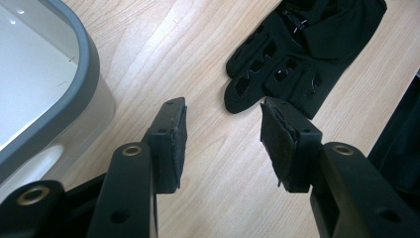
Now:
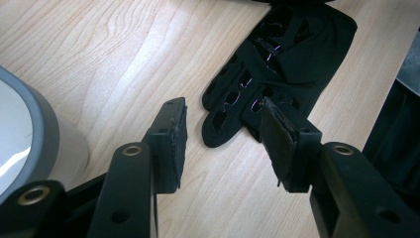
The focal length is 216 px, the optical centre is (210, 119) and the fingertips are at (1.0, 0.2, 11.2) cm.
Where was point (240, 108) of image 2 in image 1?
[263, 77]
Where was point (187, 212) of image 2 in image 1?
[204, 173]
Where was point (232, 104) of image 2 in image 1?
[255, 72]
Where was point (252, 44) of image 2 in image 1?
[278, 16]
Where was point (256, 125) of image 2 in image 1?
[277, 94]
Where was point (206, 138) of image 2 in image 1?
[228, 102]
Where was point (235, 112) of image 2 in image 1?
[258, 80]
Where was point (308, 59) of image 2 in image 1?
[334, 35]
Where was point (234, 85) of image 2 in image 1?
[259, 54]
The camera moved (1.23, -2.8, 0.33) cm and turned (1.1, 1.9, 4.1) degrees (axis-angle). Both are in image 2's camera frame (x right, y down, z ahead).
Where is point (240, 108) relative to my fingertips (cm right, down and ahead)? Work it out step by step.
In image 1: (263, 77)
Lens distortion: small
With the camera's turn undone = (263, 77) rotated by (-1.1, -1.9, -4.1) degrees = (252, 78)
Parallax in y = 78 - 108 = -30 px
Pixels from centre = 78 - 119 = -41 px
Depth = (focal length × move down - pixels from centre × move ahead) / parallax = (216 × (-2.8) - (-41) × 0.33) / (-30) = (-604.8 - (-13.53)) / (-30) = -591.27 / (-30) = 19.7 cm
Right of the camera = (x - centre x) × depth / focal length = (240 - 210) × 19.7 / 216 = 2.7 cm
Down from the camera = (y - centre y) × depth / focal length = (108 - 119) × 19.7 / 216 = -1.0 cm
Offset = (right, down, depth) - fingertips = (2.7, -1.0, 19.7) - (1.0, 0.2, 11.2) = (1.7, -1.2, 8.5) cm
If I closed now, would that point be between the fingertips? no
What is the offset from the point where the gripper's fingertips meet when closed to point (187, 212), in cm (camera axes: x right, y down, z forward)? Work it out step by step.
In image 1: (204, 173)
Lens distortion: small
With the camera's turn undone = (204, 173) rotated by (-1.1, -1.9, -4.1) degrees = (201, 178)
Parallax in y = 178 - 212 = -34 px
Pixels from centre = 178 - 119 = 59 px
Depth = (focal length × move down - pixels from centre × move ahead) / parallax = (216 × (-2.8) - 59 × 0.33) / (-34) = (-604.8 - 19.47) / (-34) = -624.27 / (-34) = 18.4 cm
Right of the camera = (x - centre x) × depth / focal length = (187 - 210) × 18.4 / 216 = -2.0 cm
Down from the camera = (y - centre y) × depth / focal length = (212 - 119) × 18.4 / 216 = 7.9 cm
Offset = (right, down, depth) - fingertips = (-2.0, 7.9, 18.4) - (1.0, 0.2, 11.2) = (-3.0, 7.7, 7.2) cm
If I closed now, would that point be between the fingertips? no
